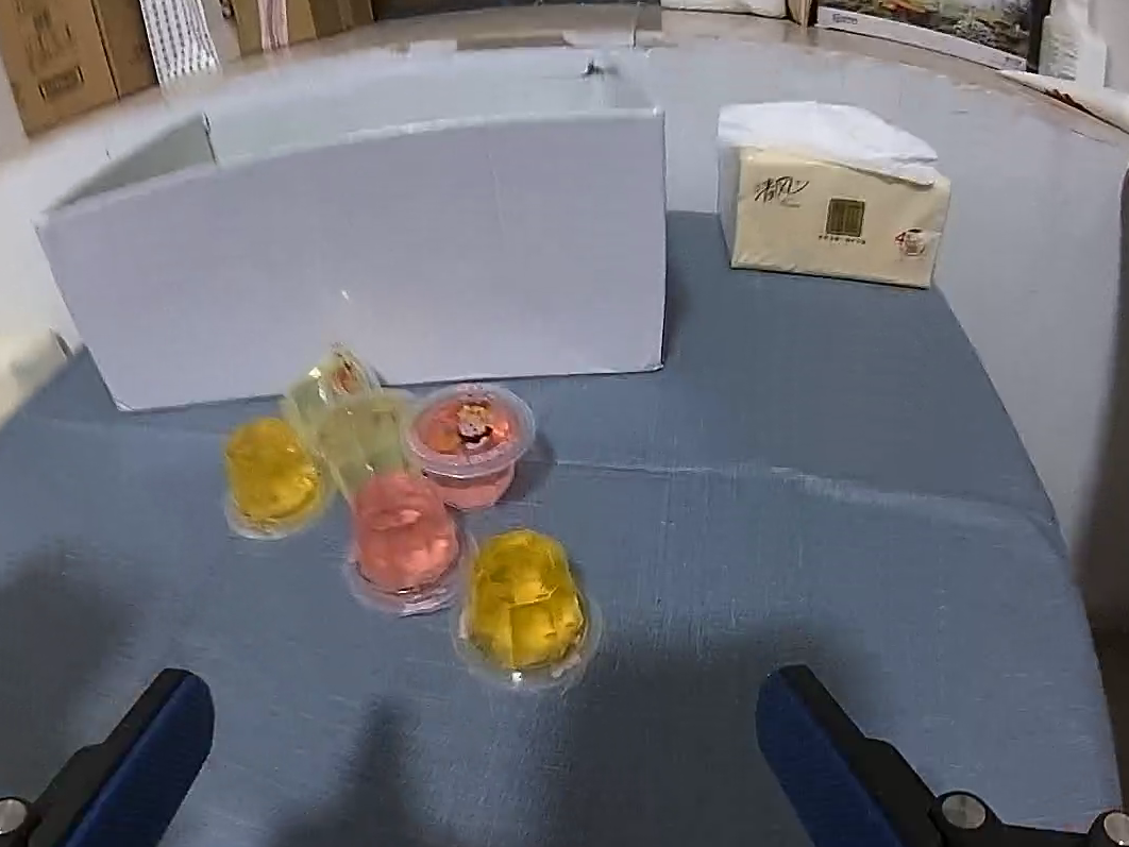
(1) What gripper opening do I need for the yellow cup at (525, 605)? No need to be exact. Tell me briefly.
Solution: Close to 33 millimeters.
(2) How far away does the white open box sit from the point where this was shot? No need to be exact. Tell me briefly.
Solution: About 250 millimeters from the camera.
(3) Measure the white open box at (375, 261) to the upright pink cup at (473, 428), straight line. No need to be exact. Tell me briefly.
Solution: 87 millimeters
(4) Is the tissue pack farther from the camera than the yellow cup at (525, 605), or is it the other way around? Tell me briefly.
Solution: The tissue pack is the more distant one.
